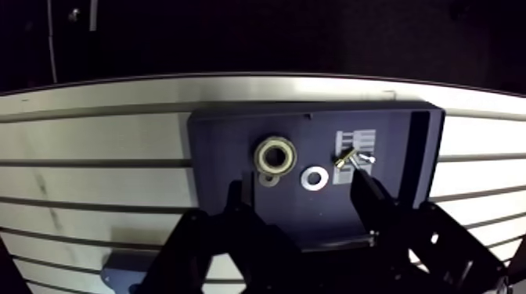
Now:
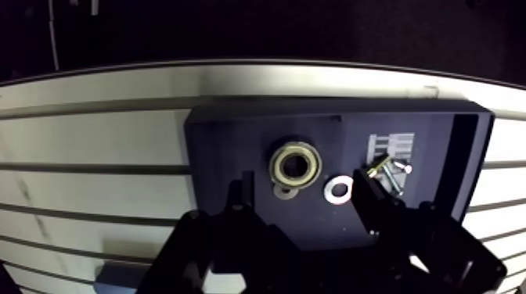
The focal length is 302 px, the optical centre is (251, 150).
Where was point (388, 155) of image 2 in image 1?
[354, 148]
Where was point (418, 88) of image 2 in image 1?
[377, 92]
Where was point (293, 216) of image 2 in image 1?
[276, 201]
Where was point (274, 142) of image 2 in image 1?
[258, 138]
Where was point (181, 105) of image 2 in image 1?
[183, 109]
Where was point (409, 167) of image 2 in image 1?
[373, 159]
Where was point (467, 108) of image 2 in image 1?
[421, 106]
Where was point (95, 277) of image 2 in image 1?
[101, 267]
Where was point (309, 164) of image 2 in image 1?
[286, 155]
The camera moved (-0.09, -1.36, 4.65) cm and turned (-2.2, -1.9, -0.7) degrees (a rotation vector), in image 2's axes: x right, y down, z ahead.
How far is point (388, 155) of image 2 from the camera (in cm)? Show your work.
In image 1: (354, 148)
Lens distortion: too large to triangulate
Depth by eye ≈ 19.5 cm
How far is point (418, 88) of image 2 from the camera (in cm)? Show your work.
In image 1: (377, 92)
Lens distortion: too large to triangulate
Depth by eye ≈ 18.3 cm
